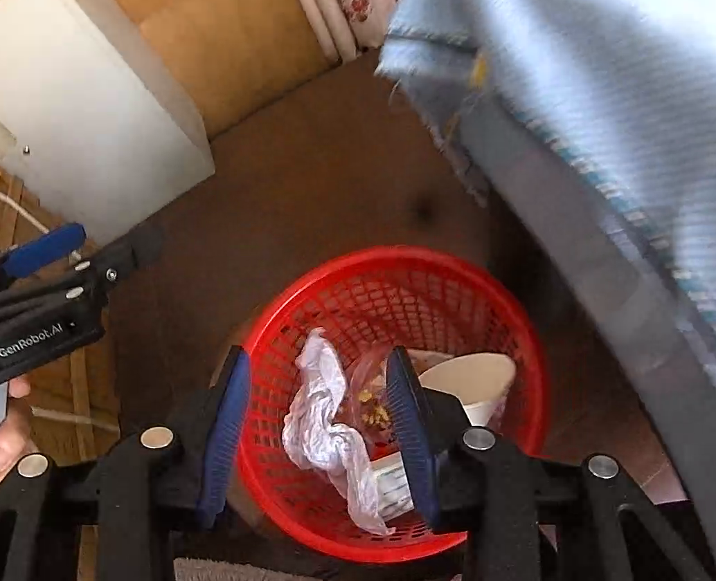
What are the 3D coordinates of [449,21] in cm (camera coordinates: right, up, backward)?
(3.6, 9.8, -13.2)

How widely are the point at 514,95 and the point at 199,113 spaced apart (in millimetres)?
1560

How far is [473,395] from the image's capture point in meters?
0.24

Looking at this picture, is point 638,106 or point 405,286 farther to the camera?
point 405,286

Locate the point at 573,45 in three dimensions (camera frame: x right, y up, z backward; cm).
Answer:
(6.2, 6.5, -9.3)

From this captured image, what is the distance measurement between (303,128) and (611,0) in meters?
1.28

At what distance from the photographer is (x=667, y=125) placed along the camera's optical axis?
0.254 ft

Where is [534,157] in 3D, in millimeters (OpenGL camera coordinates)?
(70, 50, -150)

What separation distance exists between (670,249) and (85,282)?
6.91 inches

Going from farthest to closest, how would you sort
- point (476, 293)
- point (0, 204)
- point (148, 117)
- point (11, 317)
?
point (148, 117)
point (0, 204)
point (476, 293)
point (11, 317)

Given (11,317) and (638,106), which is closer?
(638,106)

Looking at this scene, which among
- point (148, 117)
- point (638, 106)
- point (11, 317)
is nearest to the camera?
point (638, 106)

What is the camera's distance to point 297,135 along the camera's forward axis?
125.1 cm

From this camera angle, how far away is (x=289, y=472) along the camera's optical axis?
28.0 centimetres

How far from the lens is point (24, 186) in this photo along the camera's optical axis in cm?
91.5

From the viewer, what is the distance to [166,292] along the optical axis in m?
1.11

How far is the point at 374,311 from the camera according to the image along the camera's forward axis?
33.7 cm

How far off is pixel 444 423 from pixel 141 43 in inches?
56.18

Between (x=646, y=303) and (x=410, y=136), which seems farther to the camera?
(x=410, y=136)

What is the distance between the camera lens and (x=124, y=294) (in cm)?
116.7

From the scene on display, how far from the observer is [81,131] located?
90.6cm

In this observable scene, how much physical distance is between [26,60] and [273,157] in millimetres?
783

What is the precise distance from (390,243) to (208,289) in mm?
483
